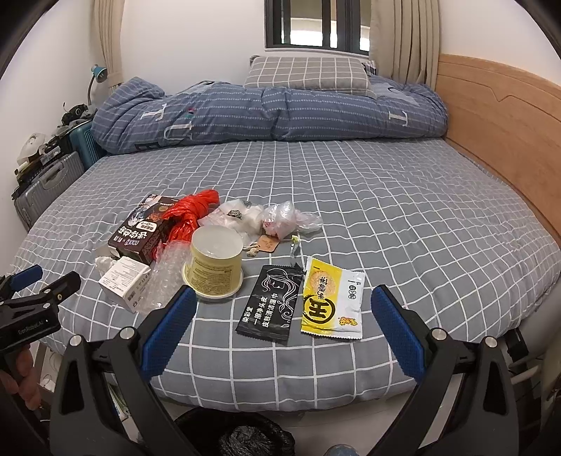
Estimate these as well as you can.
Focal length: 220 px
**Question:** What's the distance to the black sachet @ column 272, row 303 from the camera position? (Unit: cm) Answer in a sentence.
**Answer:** From where the picture was taken, the black sachet @ column 272, row 303 is about 26.1 centimetres away.

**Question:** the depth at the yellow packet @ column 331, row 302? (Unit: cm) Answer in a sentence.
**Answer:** The range from the camera to the yellow packet @ column 331, row 302 is 26.1 centimetres.

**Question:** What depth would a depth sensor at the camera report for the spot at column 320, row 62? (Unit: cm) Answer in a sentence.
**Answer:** The estimated depth of the spot at column 320, row 62 from the camera is 86.1 centimetres.

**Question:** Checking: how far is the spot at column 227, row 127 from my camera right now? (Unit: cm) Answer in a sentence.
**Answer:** Relative to the camera, the spot at column 227, row 127 sits at a depth of 76.9 centimetres.

